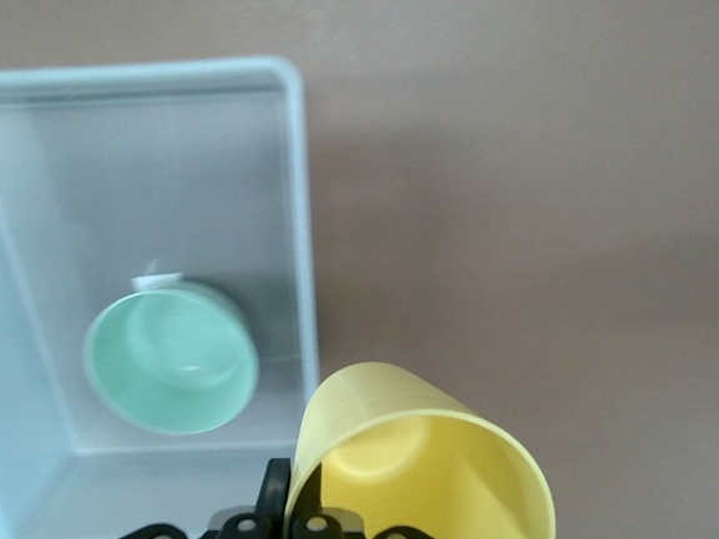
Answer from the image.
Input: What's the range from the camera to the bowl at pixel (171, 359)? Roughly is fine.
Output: The estimated depth of the bowl at pixel (171, 359) from the camera is 40 cm.
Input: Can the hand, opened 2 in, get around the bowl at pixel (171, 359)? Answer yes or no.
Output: no
